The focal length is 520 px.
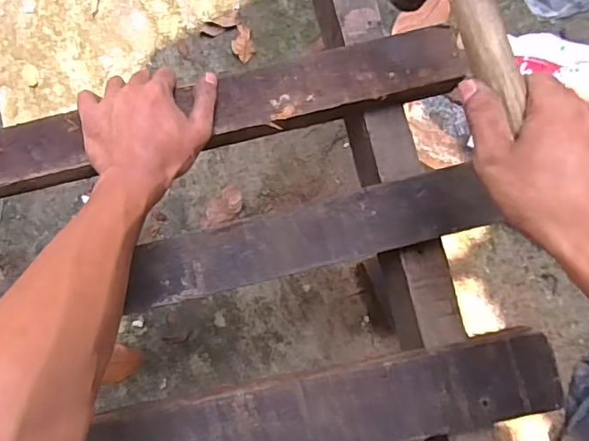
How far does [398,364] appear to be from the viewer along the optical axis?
0.46 meters

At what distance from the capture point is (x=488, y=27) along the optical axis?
0.35m

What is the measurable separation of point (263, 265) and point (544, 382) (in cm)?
24.4

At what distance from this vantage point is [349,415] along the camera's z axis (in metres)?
0.46

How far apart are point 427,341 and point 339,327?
309 millimetres

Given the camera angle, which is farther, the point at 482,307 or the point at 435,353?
the point at 482,307

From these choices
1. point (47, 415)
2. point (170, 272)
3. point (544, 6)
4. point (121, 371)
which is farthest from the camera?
point (544, 6)

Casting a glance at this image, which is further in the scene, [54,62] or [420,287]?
[54,62]

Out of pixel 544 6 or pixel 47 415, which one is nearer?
pixel 47 415

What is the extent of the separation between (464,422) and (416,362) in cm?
5.9

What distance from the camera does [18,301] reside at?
0.26 m

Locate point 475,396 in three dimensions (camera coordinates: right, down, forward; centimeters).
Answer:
(14.0, 14.2, 46.8)

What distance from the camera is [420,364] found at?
466 millimetres

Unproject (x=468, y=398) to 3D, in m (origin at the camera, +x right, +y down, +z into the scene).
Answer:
(0.136, 0.144, 0.468)

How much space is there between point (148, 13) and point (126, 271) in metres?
0.60

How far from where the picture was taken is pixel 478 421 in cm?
46.8

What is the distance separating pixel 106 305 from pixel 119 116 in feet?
0.64

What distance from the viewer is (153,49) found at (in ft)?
2.60

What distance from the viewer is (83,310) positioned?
0.918ft

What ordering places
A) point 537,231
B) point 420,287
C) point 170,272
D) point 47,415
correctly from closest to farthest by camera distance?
point 47,415 → point 537,231 → point 170,272 → point 420,287

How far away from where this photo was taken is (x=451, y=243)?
83.9cm

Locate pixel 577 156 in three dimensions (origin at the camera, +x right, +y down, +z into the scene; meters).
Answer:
(0.150, -0.036, 0.318)

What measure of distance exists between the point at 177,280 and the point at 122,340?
0.36m
